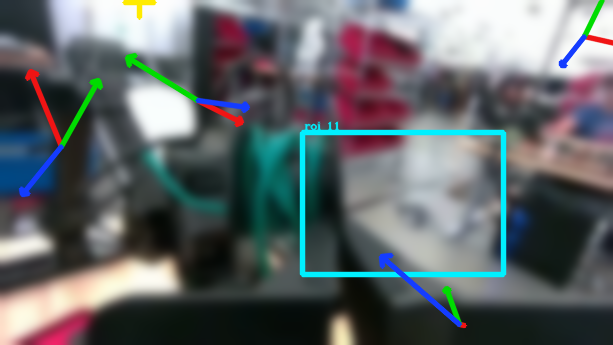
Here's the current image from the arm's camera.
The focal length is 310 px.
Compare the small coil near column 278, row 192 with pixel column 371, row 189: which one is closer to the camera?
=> the small coil near column 278, row 192
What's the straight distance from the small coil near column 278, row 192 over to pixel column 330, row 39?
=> 11.7 ft
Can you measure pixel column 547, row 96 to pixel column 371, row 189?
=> 12.0 ft
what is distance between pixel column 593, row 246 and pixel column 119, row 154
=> 10.1 ft
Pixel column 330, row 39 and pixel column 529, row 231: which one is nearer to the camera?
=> pixel column 529, row 231
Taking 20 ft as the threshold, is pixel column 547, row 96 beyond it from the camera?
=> no
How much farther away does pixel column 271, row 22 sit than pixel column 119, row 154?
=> 14.5 ft
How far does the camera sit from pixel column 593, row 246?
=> 7.5 ft
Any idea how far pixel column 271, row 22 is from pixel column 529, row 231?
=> 14.2 ft
